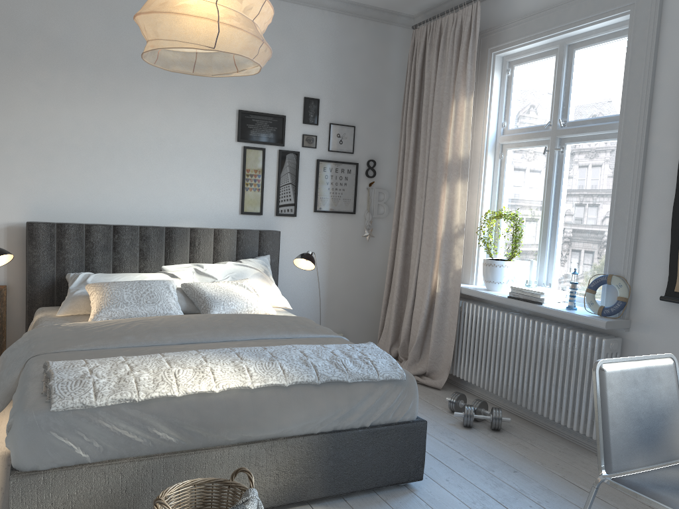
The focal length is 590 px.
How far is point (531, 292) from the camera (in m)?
3.565
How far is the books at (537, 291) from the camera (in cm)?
357.0
